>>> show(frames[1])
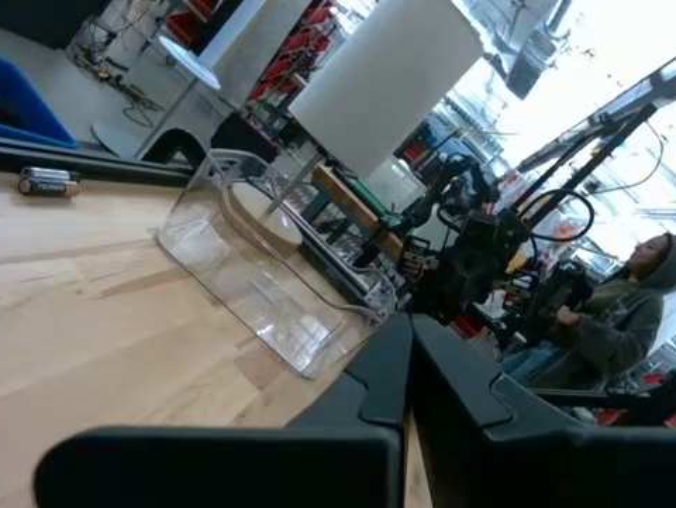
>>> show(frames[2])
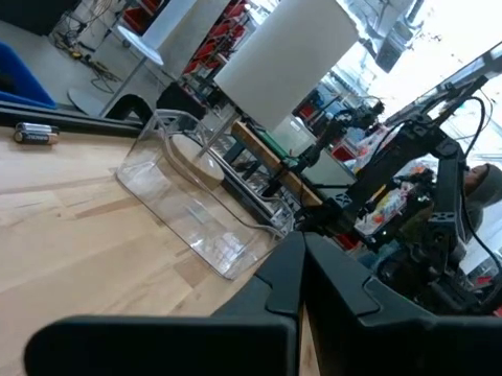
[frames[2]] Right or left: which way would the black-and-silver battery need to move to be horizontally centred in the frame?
right
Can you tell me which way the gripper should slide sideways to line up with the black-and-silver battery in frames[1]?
left
